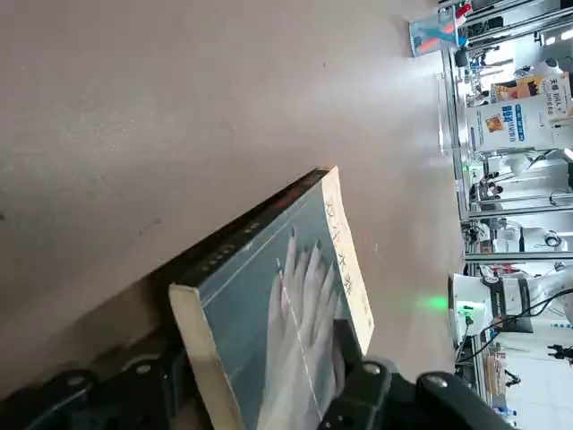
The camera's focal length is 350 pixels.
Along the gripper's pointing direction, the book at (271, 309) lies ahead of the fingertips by 1.4 cm.
